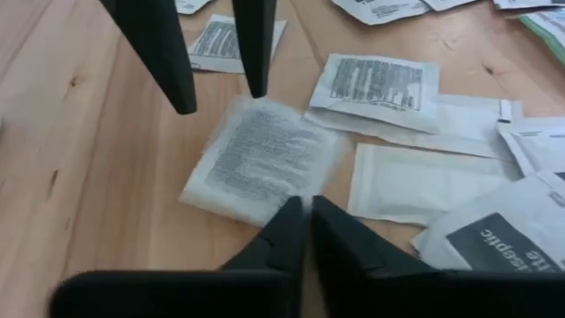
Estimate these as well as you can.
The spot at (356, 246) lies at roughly 6.8 centimeters from the camera.
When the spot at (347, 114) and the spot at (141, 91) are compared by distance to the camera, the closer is the spot at (347, 114).
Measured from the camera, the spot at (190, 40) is 18.7 centimeters away.
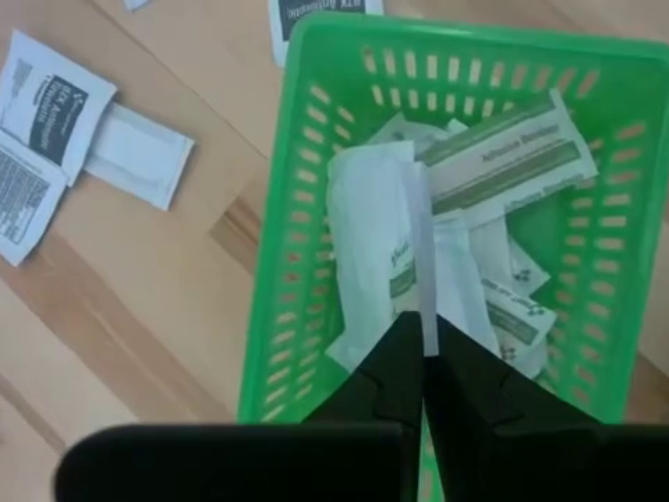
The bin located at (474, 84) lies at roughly 14.7 centimeters from the camera.
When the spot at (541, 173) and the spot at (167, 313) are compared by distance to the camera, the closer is the spot at (541, 173).
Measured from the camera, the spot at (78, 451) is 3.9 centimeters away.
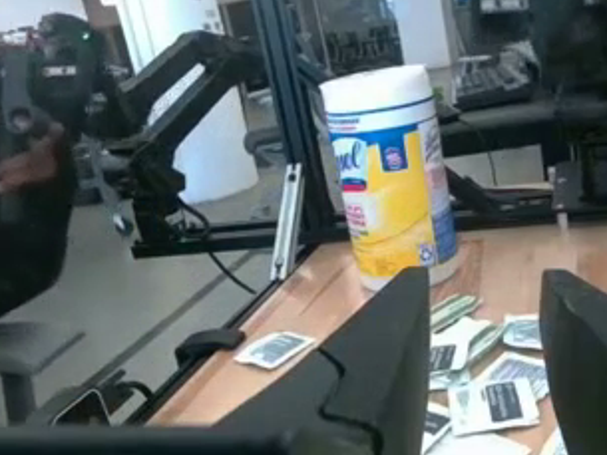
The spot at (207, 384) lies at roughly 53.0 centimeters from the camera.
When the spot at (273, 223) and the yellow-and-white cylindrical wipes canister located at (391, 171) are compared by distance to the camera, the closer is the yellow-and-white cylindrical wipes canister located at (391, 171).
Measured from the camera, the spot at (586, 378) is 8.1 centimeters away.
